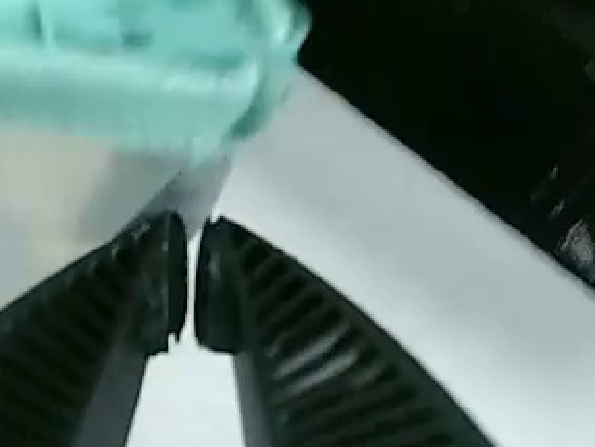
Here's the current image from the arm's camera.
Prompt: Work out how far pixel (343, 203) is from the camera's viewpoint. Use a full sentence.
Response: Pixel (343, 203) sits 44.7cm from the camera.

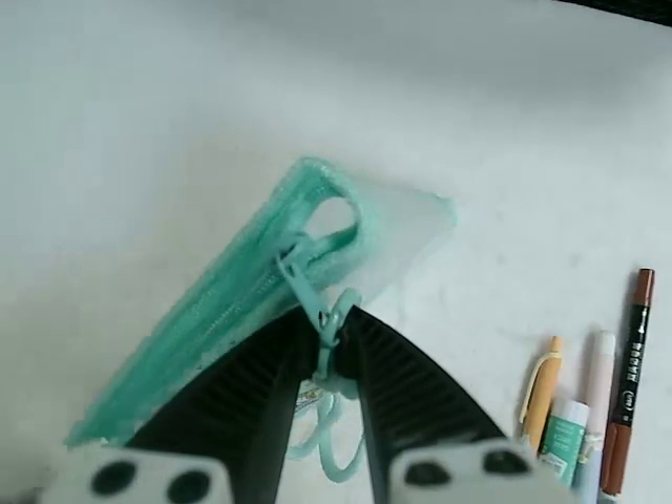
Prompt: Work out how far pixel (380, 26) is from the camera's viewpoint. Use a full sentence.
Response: Pixel (380, 26) sits 33.7cm from the camera.

